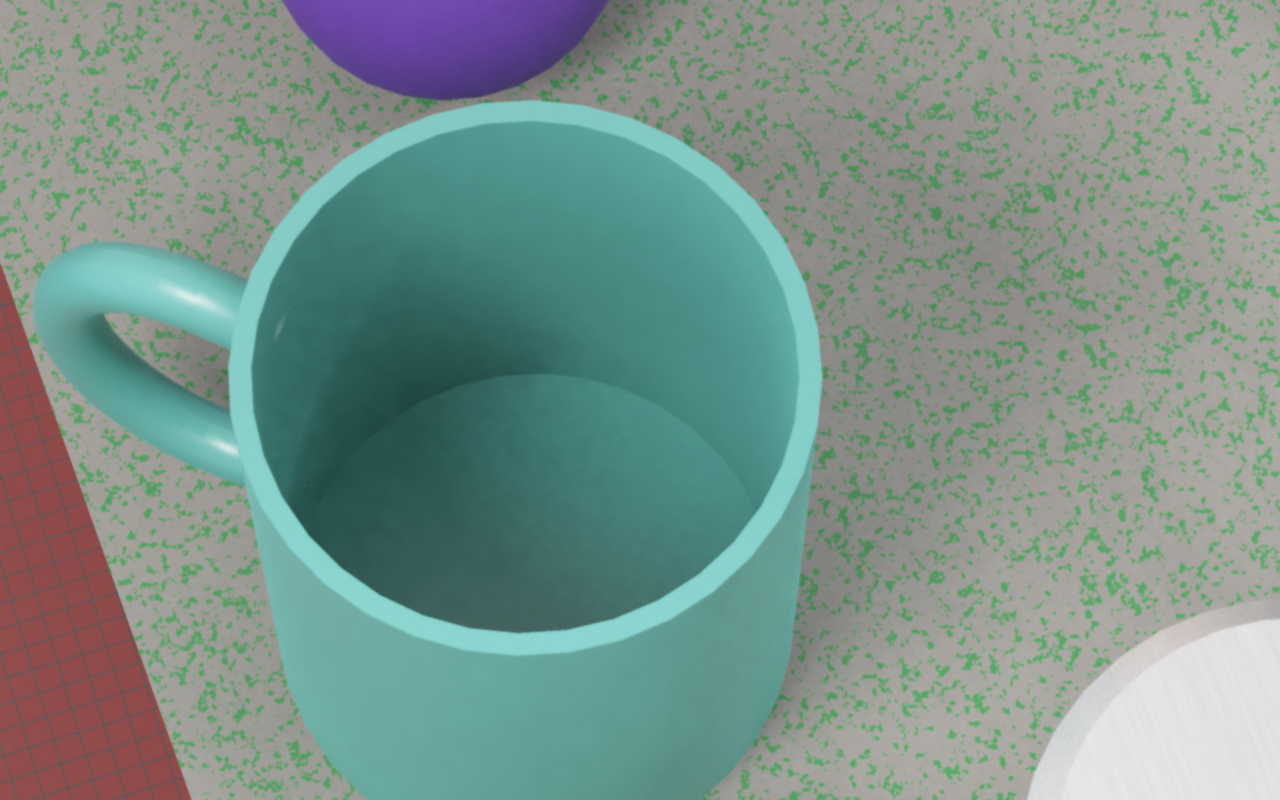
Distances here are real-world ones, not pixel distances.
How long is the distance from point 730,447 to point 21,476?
878mm

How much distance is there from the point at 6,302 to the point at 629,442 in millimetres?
888

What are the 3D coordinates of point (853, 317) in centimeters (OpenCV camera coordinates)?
(3.3, -1.3, 75.5)

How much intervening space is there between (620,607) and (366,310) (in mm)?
68

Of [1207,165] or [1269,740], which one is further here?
[1207,165]

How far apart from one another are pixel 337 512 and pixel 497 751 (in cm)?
7.8

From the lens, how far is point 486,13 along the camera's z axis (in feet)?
2.380

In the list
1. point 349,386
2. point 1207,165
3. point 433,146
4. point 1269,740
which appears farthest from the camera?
point 1207,165

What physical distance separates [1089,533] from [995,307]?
0.130 feet

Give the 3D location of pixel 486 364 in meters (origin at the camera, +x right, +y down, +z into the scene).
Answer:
(-0.023, -0.005, 0.741)

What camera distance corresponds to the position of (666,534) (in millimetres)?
738

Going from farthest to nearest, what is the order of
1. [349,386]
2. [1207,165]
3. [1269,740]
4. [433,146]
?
[1207,165], [349,386], [433,146], [1269,740]

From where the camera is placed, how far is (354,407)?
726 mm

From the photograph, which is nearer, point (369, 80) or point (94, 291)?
point (94, 291)

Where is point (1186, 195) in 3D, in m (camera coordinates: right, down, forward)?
(0.086, -0.032, 0.762)

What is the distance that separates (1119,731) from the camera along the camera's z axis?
617 millimetres

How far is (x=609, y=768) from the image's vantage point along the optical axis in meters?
0.686

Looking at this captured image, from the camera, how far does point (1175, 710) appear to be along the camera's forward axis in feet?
2.027

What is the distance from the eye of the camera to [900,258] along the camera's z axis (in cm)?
75.8

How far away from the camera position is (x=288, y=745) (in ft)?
2.395

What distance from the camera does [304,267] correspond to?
662mm

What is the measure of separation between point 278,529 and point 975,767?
141mm
